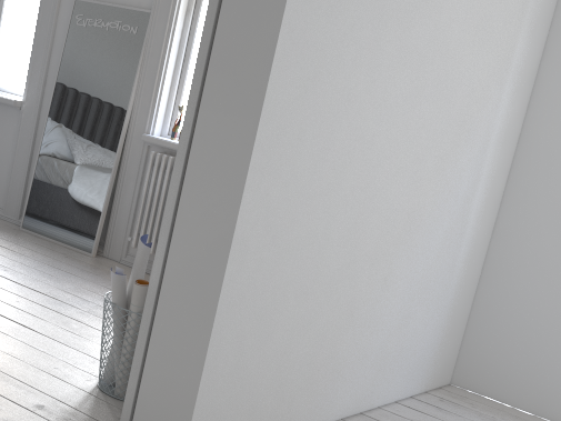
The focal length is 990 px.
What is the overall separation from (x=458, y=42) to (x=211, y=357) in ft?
5.63

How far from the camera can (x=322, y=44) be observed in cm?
314

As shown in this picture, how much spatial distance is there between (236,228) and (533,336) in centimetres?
234

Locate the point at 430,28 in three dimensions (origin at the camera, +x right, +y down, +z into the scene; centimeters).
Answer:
(54, -67, 376)

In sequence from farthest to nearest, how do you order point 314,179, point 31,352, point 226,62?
1. point 31,352
2. point 314,179
3. point 226,62

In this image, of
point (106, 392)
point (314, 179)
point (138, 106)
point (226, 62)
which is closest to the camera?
point (226, 62)

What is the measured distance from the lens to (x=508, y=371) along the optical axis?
4891 mm

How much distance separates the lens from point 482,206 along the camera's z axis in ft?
15.5

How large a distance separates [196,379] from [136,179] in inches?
125

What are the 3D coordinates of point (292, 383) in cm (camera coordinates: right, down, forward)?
(4, 63, 358)

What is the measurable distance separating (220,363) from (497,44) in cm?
203

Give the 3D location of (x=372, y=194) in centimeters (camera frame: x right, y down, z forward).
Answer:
(34, -6, 372)

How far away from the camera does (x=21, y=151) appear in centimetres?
659

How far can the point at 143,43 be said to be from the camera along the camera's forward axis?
19.8 ft

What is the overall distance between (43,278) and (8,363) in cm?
157

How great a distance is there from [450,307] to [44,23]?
3387 mm

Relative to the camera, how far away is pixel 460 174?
4.40 metres

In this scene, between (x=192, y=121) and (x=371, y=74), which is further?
(x=371, y=74)

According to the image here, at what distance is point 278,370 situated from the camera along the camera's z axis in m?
3.45

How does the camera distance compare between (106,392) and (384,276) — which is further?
(384,276)

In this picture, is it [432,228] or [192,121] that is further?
[432,228]

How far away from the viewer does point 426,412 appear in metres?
4.41

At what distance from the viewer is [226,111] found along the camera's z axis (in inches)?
119
